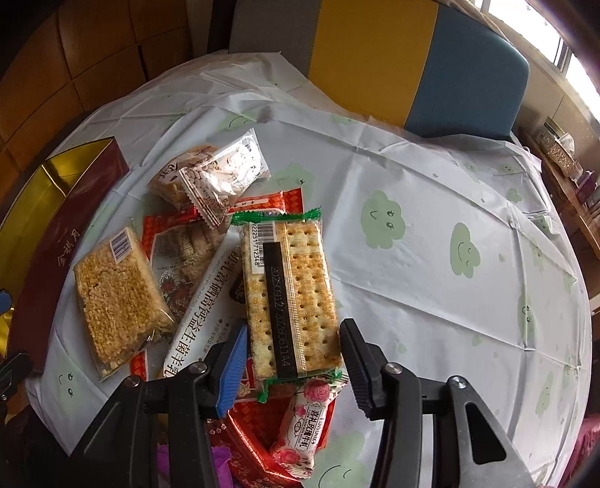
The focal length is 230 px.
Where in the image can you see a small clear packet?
(225, 176)

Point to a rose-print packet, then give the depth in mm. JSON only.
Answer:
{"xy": [311, 416], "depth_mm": 108}

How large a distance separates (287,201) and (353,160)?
11.4 centimetres

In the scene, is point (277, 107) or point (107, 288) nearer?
point (107, 288)

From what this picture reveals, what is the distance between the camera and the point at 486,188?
10.20 inches

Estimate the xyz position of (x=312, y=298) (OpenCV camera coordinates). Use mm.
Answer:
(9, 19, 119)

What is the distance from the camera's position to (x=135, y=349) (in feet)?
0.41

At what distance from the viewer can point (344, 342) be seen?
0.326 ft

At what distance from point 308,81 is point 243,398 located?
0.84 m

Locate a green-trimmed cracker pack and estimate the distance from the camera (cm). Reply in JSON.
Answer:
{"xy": [293, 292], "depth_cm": 12.0}

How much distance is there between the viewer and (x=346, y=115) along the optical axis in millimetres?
647

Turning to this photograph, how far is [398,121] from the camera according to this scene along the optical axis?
2.067 ft

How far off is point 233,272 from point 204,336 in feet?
0.15

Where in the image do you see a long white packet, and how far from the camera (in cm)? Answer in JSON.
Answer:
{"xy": [202, 312], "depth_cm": 13.3}

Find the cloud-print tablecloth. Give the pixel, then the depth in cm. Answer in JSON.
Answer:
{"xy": [431, 262], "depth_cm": 19.6}

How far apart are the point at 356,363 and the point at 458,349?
14.7cm

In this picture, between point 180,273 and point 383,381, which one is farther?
point 180,273

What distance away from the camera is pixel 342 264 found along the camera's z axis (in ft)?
0.63

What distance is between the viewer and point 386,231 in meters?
0.21

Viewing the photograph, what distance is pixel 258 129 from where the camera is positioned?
269mm

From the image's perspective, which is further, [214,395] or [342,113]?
[342,113]

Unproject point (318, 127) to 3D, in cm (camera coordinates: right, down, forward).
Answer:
(3.4, -19.0, 28.6)
